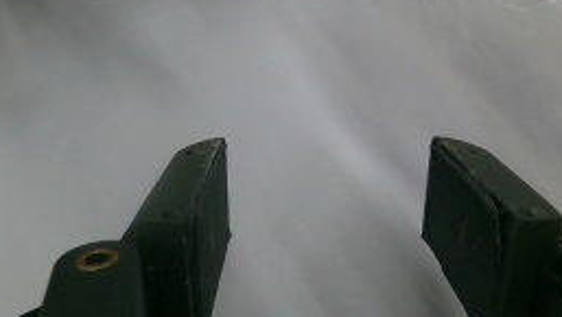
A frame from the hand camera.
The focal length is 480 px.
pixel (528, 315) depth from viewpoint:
0.069 m
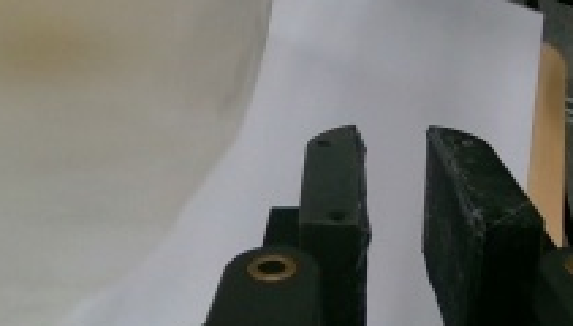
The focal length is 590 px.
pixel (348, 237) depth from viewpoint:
0.080 m
